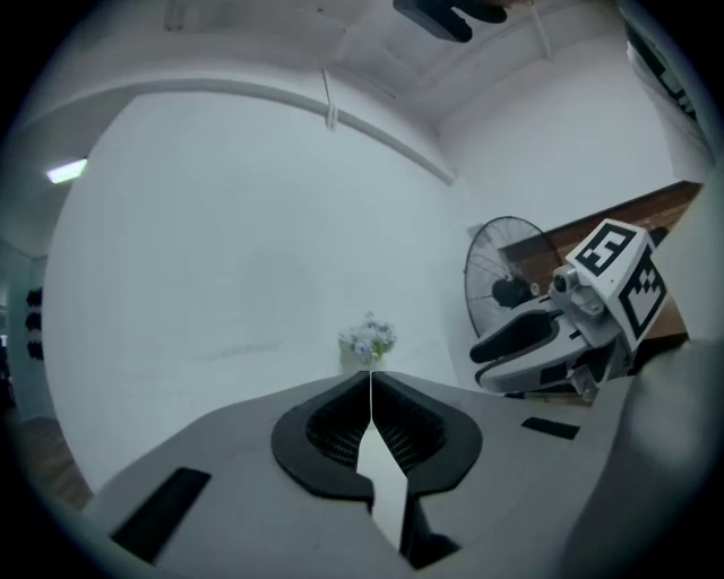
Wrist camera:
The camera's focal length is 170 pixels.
- please estimate depth for the surface at [444, 222]
[A] 0.57 m
[B] 0.30 m
[C] 1.08 m
- C
- Say the depth of the surface at [279, 178].
[A] 0.48 m
[B] 0.92 m
[C] 0.24 m
[D] 0.13 m
- A
- How much distance separates the camera from the surface at [373, 319]?
[A] 0.28 m
[B] 0.17 m
[C] 0.48 m
- C
- What is the depth value of the surface at [258, 236]?
[A] 0.41 m
[B] 0.22 m
- A
- Please give distance of the surface at [390, 175] from the surface at [279, 178].
[A] 0.13 m
[B] 0.63 m
[C] 0.29 m
[D] 1.36 m
- B
- I want to know how far the surface at [373, 319] is from the surface at [444, 222].
[A] 2.05 m
[B] 0.96 m
- B
